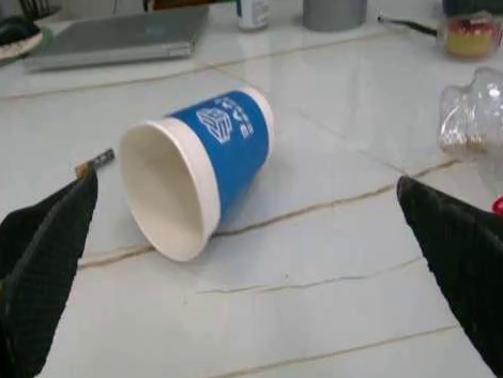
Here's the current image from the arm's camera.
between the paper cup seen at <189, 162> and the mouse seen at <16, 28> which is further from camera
The mouse.
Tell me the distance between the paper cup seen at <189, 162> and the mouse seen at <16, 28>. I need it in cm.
Approximately 71 centimetres.
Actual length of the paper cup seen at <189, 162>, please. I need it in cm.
Roughly 12 centimetres at its longest.
